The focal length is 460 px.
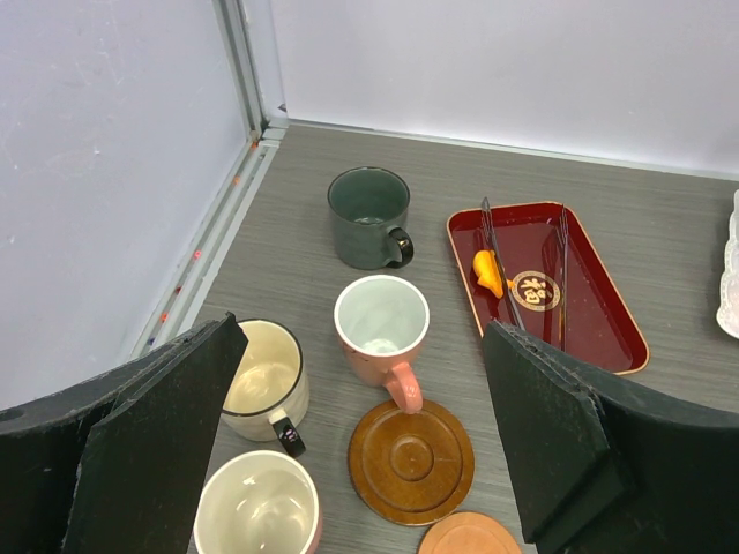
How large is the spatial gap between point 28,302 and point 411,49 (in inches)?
20.80

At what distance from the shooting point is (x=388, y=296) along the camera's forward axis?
422mm

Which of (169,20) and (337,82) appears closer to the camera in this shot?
(169,20)

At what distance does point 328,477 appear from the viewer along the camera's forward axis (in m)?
0.405

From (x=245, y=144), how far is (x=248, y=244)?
233mm

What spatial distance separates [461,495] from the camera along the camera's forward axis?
37.9 centimetres

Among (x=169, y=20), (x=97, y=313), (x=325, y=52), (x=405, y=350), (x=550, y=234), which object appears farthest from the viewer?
(x=325, y=52)

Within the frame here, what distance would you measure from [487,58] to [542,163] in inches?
6.50

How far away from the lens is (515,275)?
53.3cm

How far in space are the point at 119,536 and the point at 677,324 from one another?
56.5cm

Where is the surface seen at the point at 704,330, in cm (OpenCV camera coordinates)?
(36.7, 5.6, 49.2)

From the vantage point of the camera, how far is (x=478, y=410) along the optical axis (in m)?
0.441

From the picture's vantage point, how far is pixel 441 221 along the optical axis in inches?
23.04

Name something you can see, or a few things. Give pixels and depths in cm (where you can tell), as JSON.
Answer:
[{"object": "dark red tray", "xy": [590, 317], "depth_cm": 49.9}, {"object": "dark brown coaster", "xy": [410, 462], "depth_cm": 39.6}, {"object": "cream mug", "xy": [267, 381], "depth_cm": 44.2}, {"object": "pink mug", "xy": [381, 328], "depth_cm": 45.2}, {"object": "dark green mug", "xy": [370, 214]}, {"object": "orange sweet", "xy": [491, 274], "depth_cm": 51.1}]

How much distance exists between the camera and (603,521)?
0.079 metres

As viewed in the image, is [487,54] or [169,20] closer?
[169,20]

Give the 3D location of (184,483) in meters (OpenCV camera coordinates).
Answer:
(-0.045, 0.050, 0.109)

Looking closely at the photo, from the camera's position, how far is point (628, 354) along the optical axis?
0.471 metres
